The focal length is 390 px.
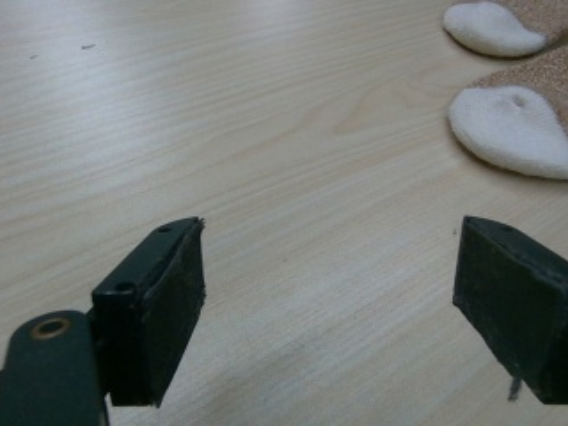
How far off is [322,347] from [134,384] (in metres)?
0.084

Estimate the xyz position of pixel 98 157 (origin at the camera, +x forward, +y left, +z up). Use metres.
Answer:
(0.194, 0.092, 0.028)

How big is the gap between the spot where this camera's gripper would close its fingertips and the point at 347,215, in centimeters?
6.9

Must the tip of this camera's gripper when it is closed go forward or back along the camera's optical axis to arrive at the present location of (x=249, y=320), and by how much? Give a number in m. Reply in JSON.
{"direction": "forward", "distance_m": 0.033}

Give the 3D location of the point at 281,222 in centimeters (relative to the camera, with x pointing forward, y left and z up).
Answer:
(17.5, 0.1, -0.4)

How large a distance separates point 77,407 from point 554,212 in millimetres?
218

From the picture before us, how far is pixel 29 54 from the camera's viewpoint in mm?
249

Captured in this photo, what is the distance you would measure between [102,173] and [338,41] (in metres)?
0.197

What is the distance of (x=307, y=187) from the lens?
0.622 ft

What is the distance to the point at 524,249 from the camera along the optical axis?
7.6cm

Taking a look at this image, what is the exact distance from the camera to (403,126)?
225mm

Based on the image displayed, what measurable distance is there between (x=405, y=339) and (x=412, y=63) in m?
0.210

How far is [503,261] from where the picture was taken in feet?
0.255

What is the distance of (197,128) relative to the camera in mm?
213

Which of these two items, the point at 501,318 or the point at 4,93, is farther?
the point at 4,93

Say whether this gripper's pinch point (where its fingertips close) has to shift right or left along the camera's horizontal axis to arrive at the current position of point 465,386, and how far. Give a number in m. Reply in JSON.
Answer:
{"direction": "right", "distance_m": 0.050}

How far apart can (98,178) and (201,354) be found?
0.334ft

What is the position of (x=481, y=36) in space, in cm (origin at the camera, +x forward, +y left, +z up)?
(28.8, -15.2, 13.6)

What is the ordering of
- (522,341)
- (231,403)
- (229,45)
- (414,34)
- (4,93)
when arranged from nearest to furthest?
(522,341) → (231,403) → (4,93) → (229,45) → (414,34)

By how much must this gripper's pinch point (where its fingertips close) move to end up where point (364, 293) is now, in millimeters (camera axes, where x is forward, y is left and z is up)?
(43, -18, -26)

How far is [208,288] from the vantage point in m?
0.152

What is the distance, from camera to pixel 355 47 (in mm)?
285

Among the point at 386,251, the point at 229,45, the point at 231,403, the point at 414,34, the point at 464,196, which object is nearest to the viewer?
the point at 231,403

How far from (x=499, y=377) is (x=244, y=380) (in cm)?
9.2

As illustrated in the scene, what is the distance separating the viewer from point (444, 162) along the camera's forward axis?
0.207m

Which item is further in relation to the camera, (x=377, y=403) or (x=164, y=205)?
(x=164, y=205)

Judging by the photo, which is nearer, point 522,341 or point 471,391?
point 522,341
